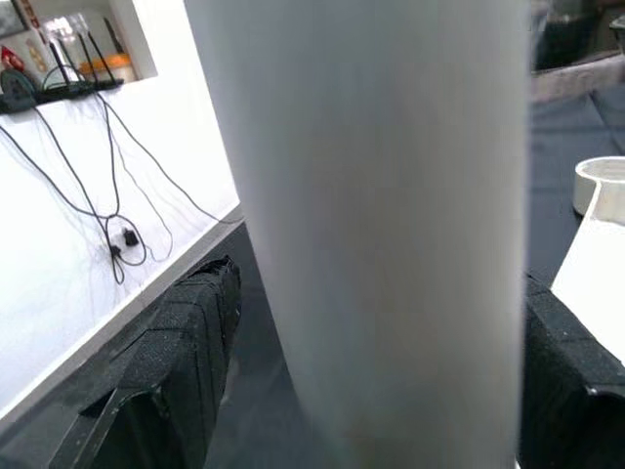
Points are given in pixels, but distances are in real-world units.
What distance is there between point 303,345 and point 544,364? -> The vector from point 303,345 to point 544,364 has a length of 4.1 centimetres.
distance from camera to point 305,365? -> Point 305,365 has a depth from the camera of 6.7 centimetres.
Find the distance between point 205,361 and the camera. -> In this image, the depth of point 205,361 is roughly 7.6 centimetres.
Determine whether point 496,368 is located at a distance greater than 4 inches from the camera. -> no
